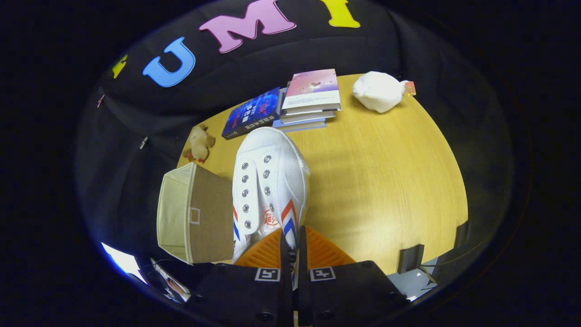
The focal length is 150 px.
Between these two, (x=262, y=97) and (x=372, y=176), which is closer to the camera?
(x=372, y=176)

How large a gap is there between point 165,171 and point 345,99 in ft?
4.384

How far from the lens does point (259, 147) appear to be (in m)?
0.162

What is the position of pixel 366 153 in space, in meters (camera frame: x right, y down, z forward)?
(0.189, -0.030, 0.339)

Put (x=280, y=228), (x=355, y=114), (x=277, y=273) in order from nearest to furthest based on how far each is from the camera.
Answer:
(x=277, y=273) < (x=280, y=228) < (x=355, y=114)

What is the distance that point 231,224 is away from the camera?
0.356 metres

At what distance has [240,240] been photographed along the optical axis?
121 millimetres

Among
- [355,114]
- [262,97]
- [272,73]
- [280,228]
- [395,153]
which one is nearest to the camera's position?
[280,228]

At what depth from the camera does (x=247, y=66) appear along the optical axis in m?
0.558

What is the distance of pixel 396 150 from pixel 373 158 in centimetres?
7.0

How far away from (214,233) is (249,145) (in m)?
0.280

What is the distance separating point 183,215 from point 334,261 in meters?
0.505

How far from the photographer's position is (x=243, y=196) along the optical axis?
141 mm

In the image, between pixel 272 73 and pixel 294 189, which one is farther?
pixel 272 73

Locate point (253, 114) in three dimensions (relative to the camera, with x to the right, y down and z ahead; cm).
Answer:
(-13.1, -19.9, 49.3)

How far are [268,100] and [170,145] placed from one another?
3.334 feet

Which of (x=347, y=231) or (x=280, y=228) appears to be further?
(x=347, y=231)

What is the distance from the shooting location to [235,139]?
56.0cm

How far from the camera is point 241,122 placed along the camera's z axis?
50.6cm

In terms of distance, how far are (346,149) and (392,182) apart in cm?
15.0

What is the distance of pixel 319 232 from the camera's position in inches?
11.38

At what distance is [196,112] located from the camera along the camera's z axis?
781mm

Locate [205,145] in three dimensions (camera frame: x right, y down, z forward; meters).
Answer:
(-0.379, -0.093, 0.595)
